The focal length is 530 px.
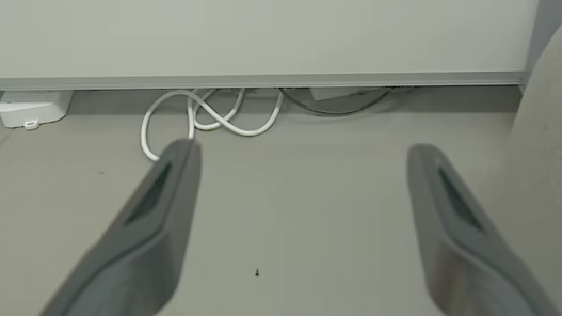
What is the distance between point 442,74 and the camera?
0.654 m

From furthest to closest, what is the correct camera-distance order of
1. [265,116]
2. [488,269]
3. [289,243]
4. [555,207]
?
[265,116], [289,243], [555,207], [488,269]

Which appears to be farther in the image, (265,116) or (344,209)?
(265,116)

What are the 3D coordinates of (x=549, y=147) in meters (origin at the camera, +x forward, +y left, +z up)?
(0.295, -0.156, 0.006)

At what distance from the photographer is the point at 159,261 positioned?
8.4 cm

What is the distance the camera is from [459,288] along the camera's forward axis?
78 millimetres

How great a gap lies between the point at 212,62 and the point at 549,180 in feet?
1.608

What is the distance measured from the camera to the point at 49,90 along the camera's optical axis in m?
0.761

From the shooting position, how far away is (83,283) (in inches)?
3.00

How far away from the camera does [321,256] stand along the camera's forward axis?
0.566 metres

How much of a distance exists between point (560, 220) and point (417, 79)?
418 millimetres

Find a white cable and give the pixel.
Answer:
[206,117]

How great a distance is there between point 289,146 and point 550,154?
16.94 inches

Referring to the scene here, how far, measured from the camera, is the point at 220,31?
65.7 centimetres

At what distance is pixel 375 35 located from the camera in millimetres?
630

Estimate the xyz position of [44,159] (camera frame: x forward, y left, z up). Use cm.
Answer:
(74.0, 32.8, -0.1)

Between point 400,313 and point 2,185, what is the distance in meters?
0.537

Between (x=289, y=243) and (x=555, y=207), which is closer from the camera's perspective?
(x=555, y=207)

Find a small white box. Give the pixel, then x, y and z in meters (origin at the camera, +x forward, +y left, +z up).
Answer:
(32, 109), at (0.792, 0.370, 0.073)
